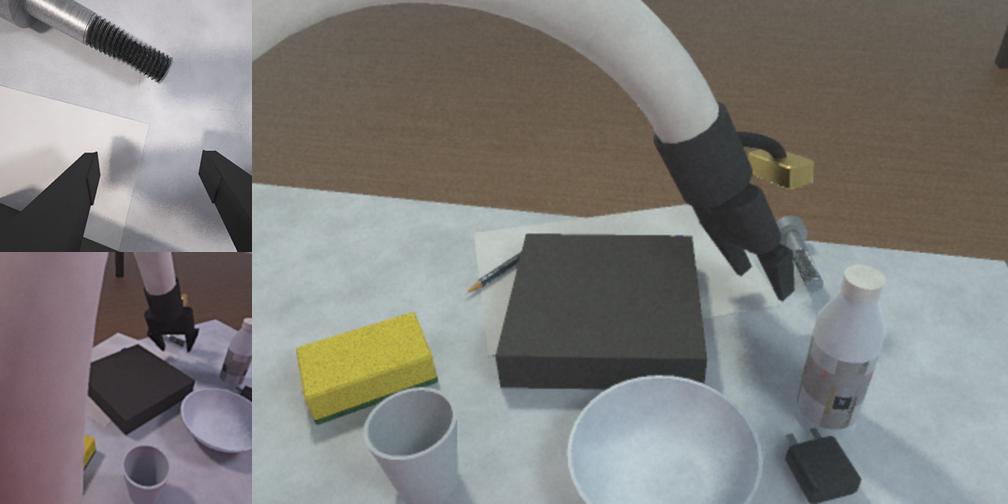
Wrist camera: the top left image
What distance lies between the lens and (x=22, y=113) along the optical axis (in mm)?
126

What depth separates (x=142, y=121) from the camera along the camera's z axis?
139mm

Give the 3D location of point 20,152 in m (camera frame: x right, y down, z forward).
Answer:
(-0.072, 0.019, 0.126)

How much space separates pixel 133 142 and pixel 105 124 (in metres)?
0.026

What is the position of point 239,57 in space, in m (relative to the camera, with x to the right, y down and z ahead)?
(0.099, -0.060, 0.150)

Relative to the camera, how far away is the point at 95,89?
133 mm

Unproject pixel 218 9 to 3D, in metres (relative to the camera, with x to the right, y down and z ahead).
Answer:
(0.079, -0.098, 0.146)

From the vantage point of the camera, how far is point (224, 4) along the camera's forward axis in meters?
0.147

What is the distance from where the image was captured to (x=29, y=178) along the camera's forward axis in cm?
12.8

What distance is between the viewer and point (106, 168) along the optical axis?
135mm

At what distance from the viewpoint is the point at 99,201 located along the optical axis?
5.31 inches

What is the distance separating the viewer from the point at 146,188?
141 millimetres

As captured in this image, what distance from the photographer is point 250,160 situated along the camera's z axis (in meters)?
0.154
